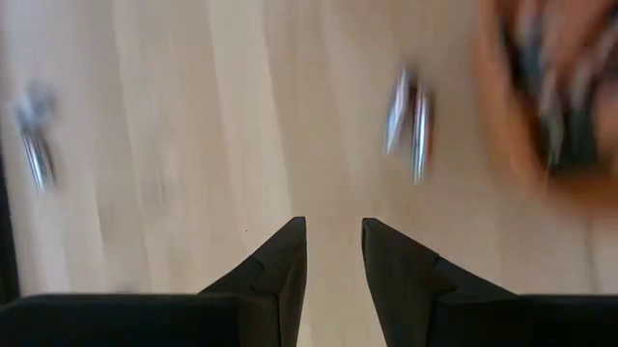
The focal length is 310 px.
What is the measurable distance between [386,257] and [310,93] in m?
0.176

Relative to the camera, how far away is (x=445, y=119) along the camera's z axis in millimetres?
212

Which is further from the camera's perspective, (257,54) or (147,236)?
(147,236)

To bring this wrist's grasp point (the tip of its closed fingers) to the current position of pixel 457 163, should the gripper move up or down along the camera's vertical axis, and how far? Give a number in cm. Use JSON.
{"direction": "up", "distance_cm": 2.8}

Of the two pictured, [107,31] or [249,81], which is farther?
[107,31]

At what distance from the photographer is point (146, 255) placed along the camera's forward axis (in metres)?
0.275

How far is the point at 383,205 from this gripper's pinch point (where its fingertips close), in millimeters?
122

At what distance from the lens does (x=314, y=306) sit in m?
0.238

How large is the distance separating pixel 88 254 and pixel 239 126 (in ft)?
0.639

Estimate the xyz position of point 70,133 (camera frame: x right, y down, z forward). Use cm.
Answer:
(-22.9, -4.1, 29.4)

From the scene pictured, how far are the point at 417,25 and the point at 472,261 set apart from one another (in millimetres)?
166

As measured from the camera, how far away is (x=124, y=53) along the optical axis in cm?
27.7

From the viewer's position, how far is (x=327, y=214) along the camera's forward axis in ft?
0.768

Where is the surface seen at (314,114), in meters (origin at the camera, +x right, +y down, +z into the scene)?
(0.002, -0.047, 0.235)

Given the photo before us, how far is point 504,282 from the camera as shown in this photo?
206 millimetres

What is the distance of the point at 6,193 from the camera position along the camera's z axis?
0.315 meters

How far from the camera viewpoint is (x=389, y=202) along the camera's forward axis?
223 mm

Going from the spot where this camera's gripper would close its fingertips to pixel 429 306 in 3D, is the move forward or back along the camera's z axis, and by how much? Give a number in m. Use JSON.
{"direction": "back", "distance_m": 0.049}

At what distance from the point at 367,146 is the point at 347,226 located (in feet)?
0.200

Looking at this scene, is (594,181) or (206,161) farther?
(206,161)

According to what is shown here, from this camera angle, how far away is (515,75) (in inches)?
7.37

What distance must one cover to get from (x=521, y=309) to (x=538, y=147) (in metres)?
0.197

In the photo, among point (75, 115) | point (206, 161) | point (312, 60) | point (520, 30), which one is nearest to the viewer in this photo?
point (520, 30)

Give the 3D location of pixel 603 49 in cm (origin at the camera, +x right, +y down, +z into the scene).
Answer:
(17.1, -7.5, 18.3)

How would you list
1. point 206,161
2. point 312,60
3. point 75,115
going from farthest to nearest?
point 75,115
point 206,161
point 312,60

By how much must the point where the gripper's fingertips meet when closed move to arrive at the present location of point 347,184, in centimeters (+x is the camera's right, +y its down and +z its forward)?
(1.6, -1.3, 12.1)

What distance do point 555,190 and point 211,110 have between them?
0.825 feet
